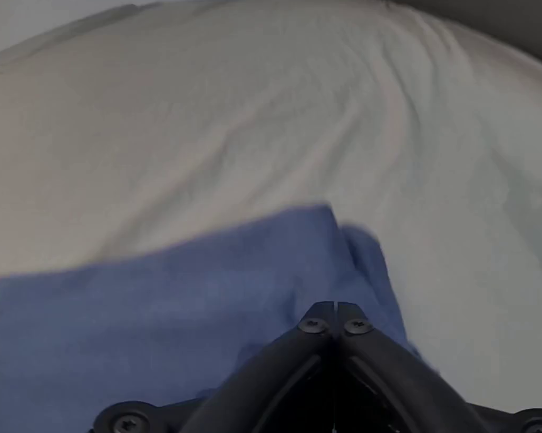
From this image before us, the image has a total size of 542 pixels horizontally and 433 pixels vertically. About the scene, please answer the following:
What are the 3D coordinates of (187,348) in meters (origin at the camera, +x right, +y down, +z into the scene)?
(-0.048, 0.073, 0.155)

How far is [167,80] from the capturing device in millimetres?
392

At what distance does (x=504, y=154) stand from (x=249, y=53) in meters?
0.409

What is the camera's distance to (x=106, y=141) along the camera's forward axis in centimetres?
29.8

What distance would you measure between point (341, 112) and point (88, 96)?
37.6 centimetres

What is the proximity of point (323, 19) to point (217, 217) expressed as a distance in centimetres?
64.7

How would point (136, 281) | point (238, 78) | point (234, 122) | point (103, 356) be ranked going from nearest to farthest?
1. point (103, 356)
2. point (136, 281)
3. point (234, 122)
4. point (238, 78)

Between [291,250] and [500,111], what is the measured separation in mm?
352

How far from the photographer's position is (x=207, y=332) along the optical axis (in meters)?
0.160

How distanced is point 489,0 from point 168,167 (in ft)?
2.922

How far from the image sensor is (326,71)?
1.263 feet

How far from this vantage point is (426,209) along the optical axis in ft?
0.690

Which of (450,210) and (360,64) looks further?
(360,64)

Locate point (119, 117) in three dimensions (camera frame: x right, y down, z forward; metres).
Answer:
(-0.191, -0.111, 0.331)

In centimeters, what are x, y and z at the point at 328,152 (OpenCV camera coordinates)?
(5.1, -5.8, 26.3)

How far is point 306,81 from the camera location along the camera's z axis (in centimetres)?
36.2

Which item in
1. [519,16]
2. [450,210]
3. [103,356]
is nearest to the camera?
[103,356]

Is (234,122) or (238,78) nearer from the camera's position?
(234,122)

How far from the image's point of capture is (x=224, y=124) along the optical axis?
302 mm

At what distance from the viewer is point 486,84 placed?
0.360 metres

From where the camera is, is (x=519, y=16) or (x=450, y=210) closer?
(x=450, y=210)

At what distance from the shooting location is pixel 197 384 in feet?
0.470

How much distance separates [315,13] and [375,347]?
2.733 feet
